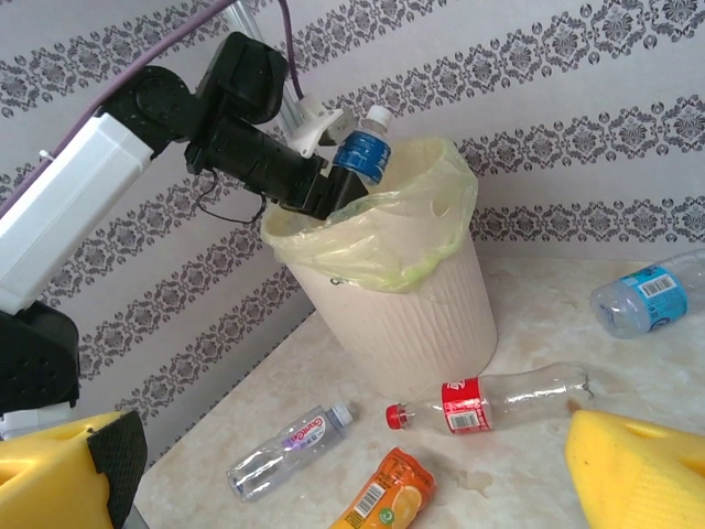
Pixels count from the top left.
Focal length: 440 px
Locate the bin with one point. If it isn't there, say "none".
(424, 325)

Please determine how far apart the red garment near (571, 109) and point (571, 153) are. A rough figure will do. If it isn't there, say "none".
none

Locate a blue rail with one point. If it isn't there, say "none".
none

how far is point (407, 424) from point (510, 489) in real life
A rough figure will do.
0.15 m or so.

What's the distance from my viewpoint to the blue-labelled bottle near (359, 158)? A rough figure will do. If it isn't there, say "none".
It's 0.49 m away.

